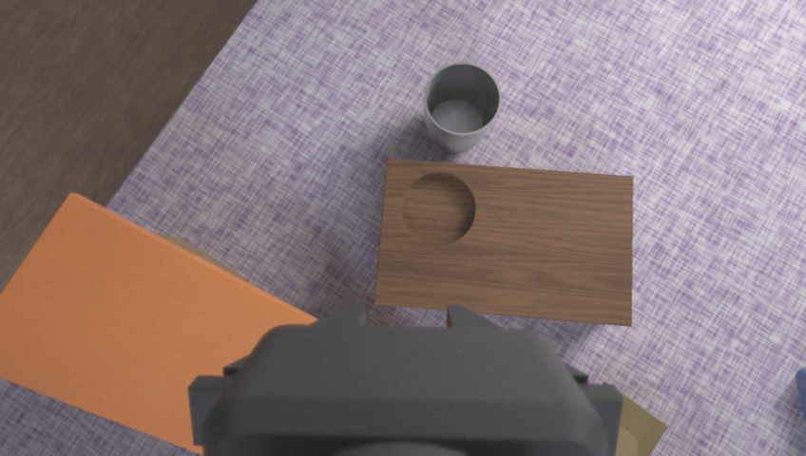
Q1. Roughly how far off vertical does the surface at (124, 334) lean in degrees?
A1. 67

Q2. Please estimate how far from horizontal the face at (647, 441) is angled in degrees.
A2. 0

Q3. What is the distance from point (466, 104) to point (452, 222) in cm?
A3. 9.1

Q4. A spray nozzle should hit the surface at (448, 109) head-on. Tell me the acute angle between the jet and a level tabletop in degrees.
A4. 90

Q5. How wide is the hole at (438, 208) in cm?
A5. 4.5

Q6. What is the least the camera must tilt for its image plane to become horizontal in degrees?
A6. 8

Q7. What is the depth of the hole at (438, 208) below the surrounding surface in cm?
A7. 0.6

